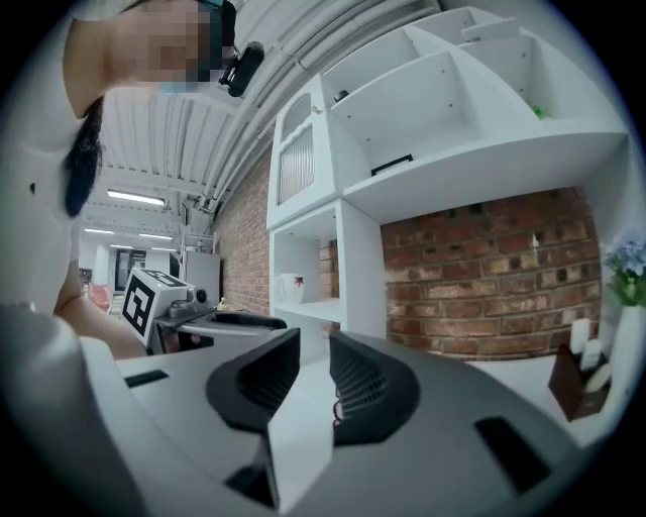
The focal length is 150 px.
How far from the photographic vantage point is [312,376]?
1.460ft

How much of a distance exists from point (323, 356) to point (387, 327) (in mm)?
289

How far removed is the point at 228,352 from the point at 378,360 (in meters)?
0.075

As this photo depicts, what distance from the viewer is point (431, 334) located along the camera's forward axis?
394mm

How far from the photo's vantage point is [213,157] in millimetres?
1730

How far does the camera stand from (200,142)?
4.681 feet

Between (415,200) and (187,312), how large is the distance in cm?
46.8

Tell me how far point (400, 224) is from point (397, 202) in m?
0.201

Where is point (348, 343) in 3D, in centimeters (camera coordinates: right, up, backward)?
(2.0, -5.5, -9.0)

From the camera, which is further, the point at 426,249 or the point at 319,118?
the point at 426,249

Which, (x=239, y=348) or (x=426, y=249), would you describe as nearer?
(x=239, y=348)

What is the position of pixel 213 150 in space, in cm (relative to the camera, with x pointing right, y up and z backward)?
(-144.7, 150.3, -162.2)

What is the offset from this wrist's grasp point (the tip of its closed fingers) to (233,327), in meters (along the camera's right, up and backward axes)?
(-0.076, -0.015, -0.027)

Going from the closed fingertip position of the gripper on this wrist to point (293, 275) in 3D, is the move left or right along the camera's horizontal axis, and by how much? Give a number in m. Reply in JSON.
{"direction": "left", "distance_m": 0.064}

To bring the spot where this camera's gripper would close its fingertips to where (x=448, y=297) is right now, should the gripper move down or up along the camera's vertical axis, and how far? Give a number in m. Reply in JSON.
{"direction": "down", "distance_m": 0.065}

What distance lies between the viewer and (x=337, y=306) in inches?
16.11

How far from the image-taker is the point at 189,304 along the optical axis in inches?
5.98

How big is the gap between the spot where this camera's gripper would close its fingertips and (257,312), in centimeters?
128.6

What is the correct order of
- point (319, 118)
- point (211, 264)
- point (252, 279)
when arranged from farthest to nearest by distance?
point (211, 264), point (252, 279), point (319, 118)

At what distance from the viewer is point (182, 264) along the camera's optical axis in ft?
5.819

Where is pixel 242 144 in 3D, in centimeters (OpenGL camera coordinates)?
(-78.0, 119.2, -128.8)

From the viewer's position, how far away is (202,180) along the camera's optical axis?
218.3 cm

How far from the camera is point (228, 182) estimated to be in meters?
1.836

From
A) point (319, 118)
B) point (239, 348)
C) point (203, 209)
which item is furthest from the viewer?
point (203, 209)

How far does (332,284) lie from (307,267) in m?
0.178

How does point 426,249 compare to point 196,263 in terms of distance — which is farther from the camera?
point 196,263

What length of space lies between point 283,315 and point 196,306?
1.110 feet
